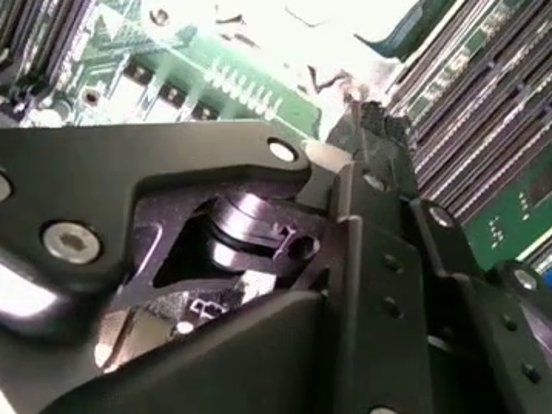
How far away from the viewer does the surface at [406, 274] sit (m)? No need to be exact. 0.10
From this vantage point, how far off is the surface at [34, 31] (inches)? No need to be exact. 7
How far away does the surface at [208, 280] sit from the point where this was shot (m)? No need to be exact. 0.12
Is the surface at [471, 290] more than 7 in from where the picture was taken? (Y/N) N
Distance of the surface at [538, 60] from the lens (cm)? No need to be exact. 15
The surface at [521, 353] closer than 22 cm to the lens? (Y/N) Y
